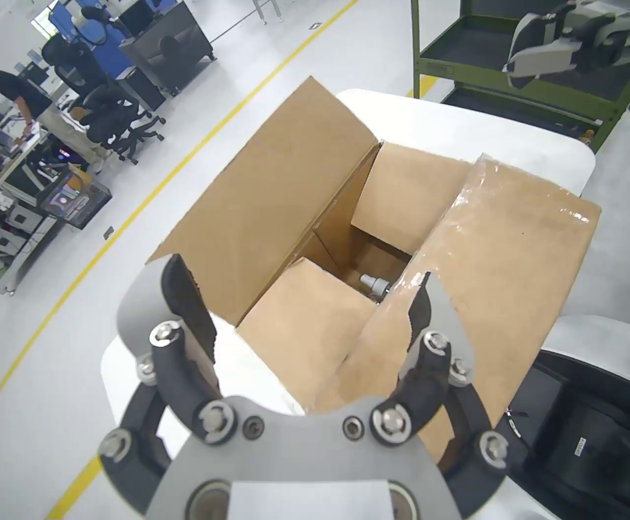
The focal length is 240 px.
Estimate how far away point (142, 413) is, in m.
0.066
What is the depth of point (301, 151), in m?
0.297
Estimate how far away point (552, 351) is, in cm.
48.4
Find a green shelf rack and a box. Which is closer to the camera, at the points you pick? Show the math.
Green shelf rack: at (444, 48), depth ≈ 81.7 cm
Box: at (274, 197), depth ≈ 29.4 cm
Depths: 29.4 < 81.7
Closer: box
